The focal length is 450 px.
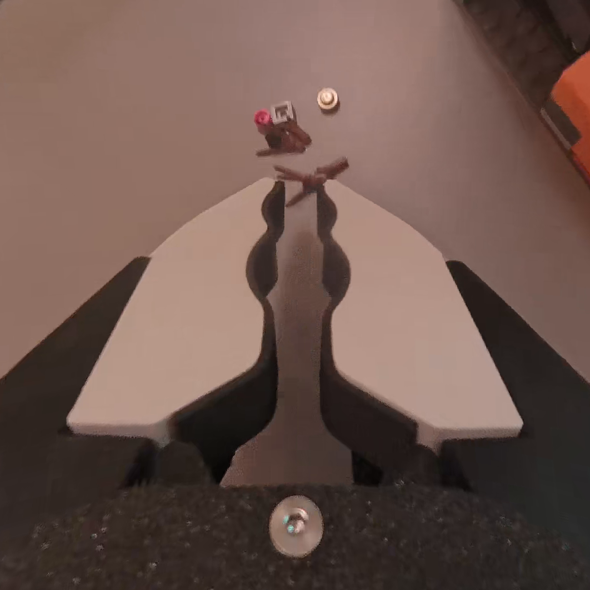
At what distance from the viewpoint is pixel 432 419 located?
6.8cm

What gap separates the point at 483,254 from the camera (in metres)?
0.144

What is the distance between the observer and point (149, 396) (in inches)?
2.78

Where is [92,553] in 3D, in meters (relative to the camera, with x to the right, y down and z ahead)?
(-0.021, 0.026, 0.053)

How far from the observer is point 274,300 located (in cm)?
16.2

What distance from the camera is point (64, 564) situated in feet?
0.171

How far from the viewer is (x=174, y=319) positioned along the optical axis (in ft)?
0.268

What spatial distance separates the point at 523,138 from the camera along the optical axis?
141mm

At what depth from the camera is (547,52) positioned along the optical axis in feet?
0.443

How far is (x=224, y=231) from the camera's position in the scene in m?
0.101
